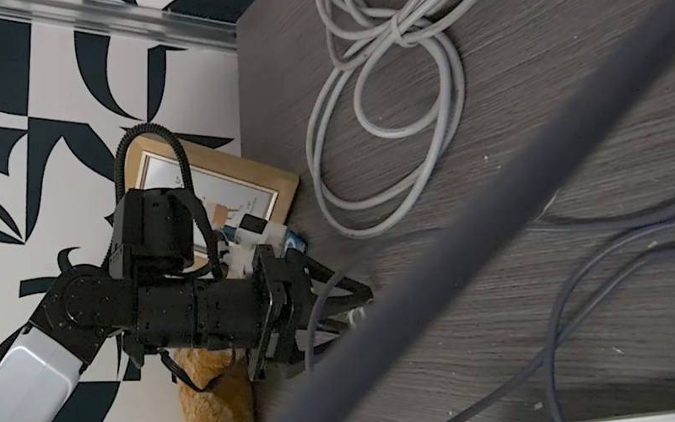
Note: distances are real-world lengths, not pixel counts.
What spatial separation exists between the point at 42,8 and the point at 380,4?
45.4 centimetres

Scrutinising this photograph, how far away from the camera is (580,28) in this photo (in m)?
0.39

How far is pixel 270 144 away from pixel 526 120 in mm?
345

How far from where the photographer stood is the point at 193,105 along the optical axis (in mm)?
817

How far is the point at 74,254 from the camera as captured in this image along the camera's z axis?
683 millimetres

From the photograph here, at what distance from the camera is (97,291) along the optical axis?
397mm

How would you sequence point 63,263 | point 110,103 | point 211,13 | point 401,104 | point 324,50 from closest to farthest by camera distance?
point 401,104
point 324,50
point 63,263
point 110,103
point 211,13

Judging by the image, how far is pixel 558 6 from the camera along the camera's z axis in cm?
40.5

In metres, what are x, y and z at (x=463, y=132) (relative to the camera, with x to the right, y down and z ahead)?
(0.085, -0.054, 0.462)

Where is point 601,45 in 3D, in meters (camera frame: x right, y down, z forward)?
(0.142, -0.088, 0.382)

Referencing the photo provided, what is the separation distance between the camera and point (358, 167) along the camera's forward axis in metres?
0.56

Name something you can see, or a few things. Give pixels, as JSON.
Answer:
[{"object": "dark cable", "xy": [442, 259]}]

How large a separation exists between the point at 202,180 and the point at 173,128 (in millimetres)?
203

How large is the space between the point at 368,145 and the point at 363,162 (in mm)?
16

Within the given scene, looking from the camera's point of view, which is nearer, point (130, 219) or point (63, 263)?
point (130, 219)

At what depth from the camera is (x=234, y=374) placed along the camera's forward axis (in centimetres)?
66.9

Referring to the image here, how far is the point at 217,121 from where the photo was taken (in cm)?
83.6

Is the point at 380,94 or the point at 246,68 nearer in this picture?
the point at 380,94
